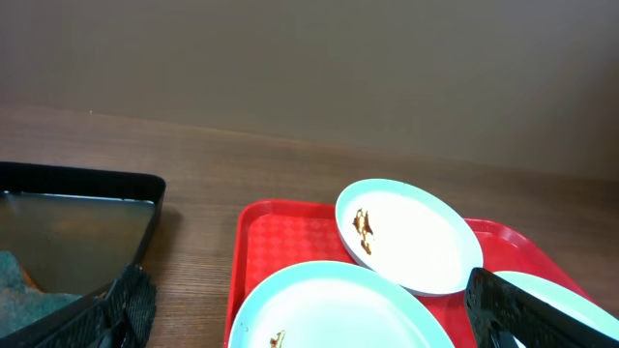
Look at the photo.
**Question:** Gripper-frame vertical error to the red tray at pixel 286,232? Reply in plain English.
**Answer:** The gripper's vertical error to the red tray at pixel 286,232, expressed in its own frame, is 6.0 inches down.

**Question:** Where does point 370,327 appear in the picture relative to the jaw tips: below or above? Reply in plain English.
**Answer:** In the picture, point 370,327 is below the jaw tips.

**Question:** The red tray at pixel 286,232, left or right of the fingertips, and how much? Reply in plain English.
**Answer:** Relative to the jaws, the side-to-side position of the red tray is 1.1 inches to the left.

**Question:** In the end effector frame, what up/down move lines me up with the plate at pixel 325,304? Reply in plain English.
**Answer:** The gripper's vertical error to the plate at pixel 325,304, expressed in its own frame, is 6.5 inches down.

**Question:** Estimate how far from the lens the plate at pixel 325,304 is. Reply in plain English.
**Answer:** From the lens, the plate at pixel 325,304 is about 11.5 inches away.

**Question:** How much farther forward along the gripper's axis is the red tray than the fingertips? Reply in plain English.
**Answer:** Ignoring sideways offset, the red tray is ahead of the fingertips along the approach axis by 9.2 inches.

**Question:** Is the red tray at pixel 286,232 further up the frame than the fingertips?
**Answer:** Yes.

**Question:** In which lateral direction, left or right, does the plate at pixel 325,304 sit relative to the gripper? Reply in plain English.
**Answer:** To reach the plate at pixel 325,304, the hand has to go right.

